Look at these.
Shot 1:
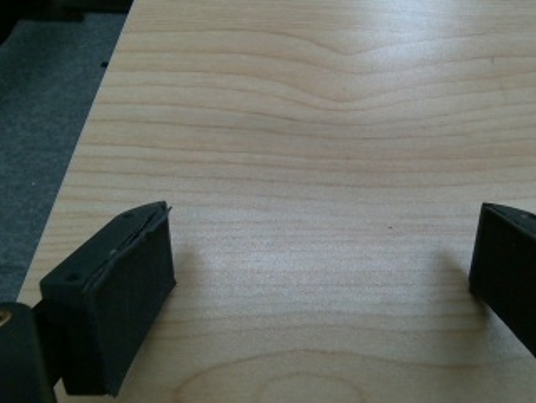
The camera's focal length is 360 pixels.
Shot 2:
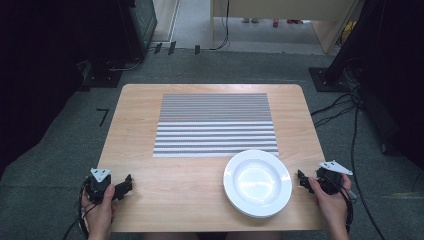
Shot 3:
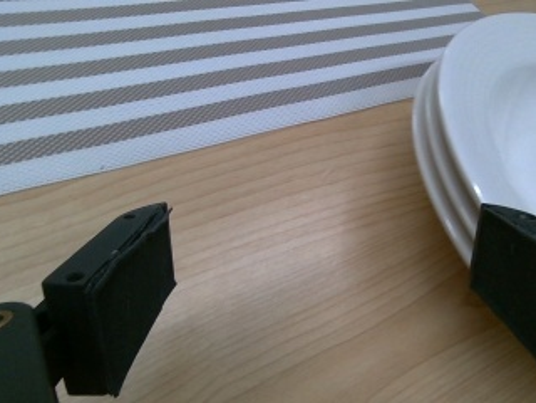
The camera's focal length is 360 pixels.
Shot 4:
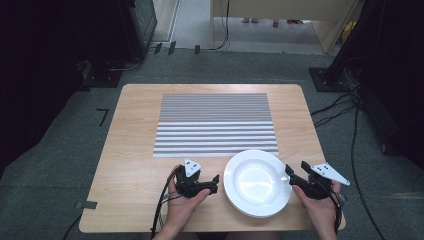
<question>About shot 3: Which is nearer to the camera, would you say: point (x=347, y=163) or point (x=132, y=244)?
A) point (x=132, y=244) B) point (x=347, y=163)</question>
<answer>A) point (x=132, y=244)</answer>
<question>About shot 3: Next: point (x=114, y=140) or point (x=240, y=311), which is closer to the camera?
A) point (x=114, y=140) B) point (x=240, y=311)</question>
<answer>B) point (x=240, y=311)</answer>
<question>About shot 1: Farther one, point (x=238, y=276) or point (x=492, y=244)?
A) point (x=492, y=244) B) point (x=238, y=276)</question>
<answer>B) point (x=238, y=276)</answer>
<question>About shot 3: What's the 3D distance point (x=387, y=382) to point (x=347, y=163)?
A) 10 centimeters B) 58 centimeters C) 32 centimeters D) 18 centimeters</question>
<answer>A) 10 centimeters</answer>
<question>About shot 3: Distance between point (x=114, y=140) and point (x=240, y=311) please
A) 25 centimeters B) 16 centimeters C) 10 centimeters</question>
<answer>C) 10 centimeters</answer>
